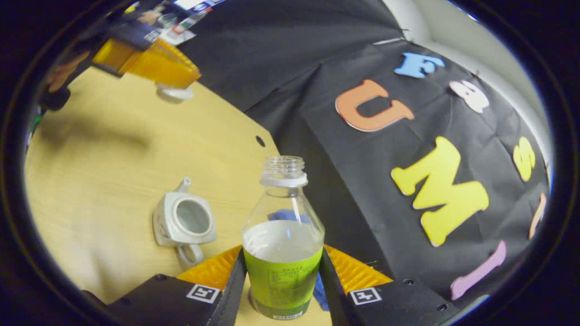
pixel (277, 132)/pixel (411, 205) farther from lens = pixel (277, 132)
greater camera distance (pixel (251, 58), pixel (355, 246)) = pixel (251, 58)
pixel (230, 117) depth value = 696 millimetres
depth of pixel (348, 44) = 954 millimetres
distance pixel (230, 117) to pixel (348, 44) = 1040 millimetres
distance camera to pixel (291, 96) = 1042 millimetres
